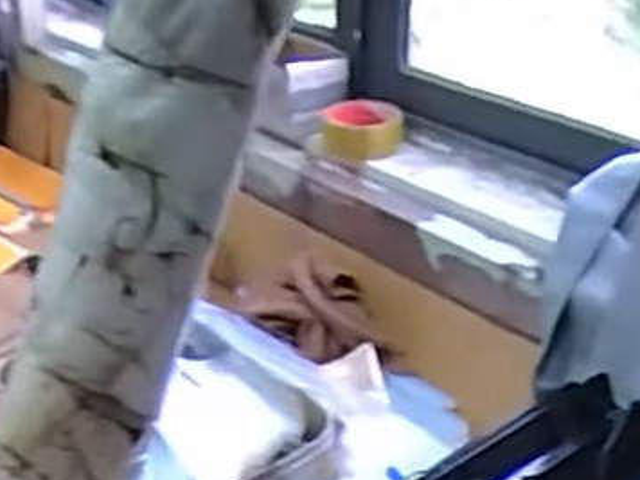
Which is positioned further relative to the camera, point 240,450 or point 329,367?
point 329,367

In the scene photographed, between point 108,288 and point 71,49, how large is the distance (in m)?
1.355

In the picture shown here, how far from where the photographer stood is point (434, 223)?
3.396ft

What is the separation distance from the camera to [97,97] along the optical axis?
34.6 centimetres

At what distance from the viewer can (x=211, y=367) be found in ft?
3.229

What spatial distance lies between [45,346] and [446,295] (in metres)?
0.710

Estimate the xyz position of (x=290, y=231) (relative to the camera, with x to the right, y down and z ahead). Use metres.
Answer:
(-0.034, -0.010, 1.177)

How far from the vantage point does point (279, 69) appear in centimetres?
116.3

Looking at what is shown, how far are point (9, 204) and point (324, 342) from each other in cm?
67.6

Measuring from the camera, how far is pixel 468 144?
110.7 cm

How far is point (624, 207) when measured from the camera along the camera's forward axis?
85.1cm

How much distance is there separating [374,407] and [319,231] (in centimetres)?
26.0

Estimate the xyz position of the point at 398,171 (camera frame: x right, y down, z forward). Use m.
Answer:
(0.084, -0.073, 1.097)

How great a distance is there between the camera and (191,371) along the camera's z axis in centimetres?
97.8

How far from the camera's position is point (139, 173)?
1.155ft

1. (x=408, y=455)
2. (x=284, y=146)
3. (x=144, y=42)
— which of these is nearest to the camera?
(x=144, y=42)

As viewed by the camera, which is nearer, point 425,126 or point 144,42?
point 144,42

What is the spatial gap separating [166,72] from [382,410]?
0.664 metres

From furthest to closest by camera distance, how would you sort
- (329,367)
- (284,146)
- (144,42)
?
(284,146) > (329,367) > (144,42)

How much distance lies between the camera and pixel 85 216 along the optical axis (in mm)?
357

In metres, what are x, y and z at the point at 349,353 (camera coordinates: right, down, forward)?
(0.030, 0.115, 1.035)

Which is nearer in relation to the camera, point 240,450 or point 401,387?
point 240,450

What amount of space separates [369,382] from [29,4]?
1.202m
